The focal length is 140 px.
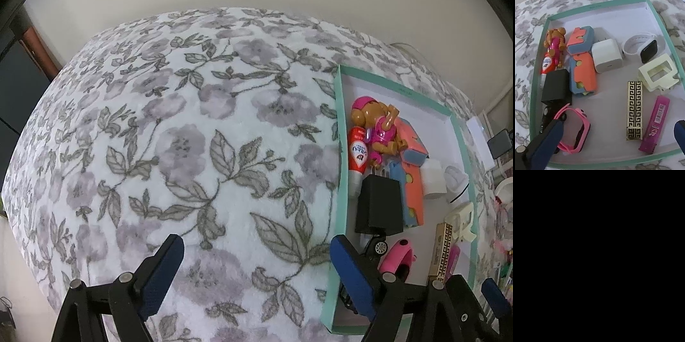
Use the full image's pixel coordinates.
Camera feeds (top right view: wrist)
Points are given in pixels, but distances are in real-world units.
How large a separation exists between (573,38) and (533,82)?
99 mm

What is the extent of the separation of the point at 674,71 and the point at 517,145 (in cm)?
29.3

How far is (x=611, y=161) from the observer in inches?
6.51

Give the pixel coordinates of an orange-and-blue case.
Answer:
(582, 62)

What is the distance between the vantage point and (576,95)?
21.2 centimetres

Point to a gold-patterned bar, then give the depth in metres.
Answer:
(634, 108), 0.170 metres

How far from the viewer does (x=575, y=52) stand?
8.24 inches

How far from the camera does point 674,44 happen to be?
8.41 inches

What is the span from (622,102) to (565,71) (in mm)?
97

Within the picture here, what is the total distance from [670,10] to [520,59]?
0.368 meters

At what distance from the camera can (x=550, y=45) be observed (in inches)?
9.06

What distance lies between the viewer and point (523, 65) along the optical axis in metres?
0.270

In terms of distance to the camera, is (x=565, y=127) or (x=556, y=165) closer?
(x=556, y=165)

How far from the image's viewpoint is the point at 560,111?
17.0 cm

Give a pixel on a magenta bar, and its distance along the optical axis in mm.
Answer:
[656,124], 161 mm

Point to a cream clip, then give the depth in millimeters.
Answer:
(659,72), 173 millimeters

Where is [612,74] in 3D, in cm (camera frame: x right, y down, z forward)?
(2.0, -1.7, 21.3)

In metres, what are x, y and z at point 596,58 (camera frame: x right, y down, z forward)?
(-0.006, -0.040, 0.199)

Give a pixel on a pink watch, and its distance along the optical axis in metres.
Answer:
(577, 130), 0.191 metres

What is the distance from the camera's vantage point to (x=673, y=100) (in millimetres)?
176

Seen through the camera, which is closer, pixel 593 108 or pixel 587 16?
pixel 593 108

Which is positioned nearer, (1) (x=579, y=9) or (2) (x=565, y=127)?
(2) (x=565, y=127)

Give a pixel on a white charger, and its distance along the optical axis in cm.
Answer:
(607, 56), 19.6 cm
